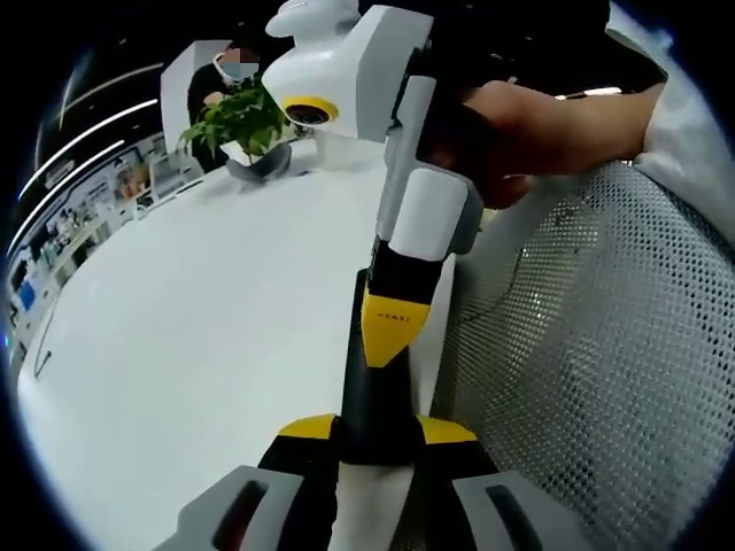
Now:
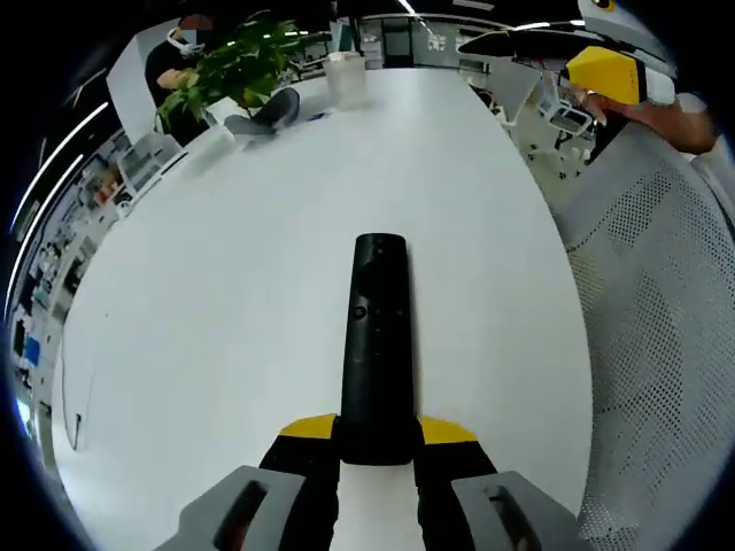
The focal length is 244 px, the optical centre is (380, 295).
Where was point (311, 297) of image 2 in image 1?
[211, 306]
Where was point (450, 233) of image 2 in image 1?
[329, 276]
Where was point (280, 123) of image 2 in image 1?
[272, 174]
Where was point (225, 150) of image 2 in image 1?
[226, 189]
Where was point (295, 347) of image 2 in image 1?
[187, 334]
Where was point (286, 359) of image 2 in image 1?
[179, 340]
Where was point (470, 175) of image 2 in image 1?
hidden
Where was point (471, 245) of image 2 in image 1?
[341, 286]
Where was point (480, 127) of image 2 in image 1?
hidden
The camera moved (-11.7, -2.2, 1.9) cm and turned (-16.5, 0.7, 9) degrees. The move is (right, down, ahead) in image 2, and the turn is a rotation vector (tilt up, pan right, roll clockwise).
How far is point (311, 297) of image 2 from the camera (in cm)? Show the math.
In image 1: (211, 306)
Lens distortion: too large to triangulate
Depth by eye: about 17.3 cm
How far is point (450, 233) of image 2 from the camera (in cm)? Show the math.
In image 1: (329, 276)
Lens distortion: small
Without the rotation = (329, 276) rotated by (16.5, -0.7, -9) degrees = (314, 211)
Disparity in x = 314 - 450 = -136 px
Pixels from centre = 314 - 380 = -66 px
Depth = (focal length * move right - pixels from centre * move ahead) / disparity = (244 * (-11.7) - (-66) * 1.9) / (-136) = (-2854.8 - (-125.4)) / (-136) = -2729.4 / (-136) = 20.1 cm
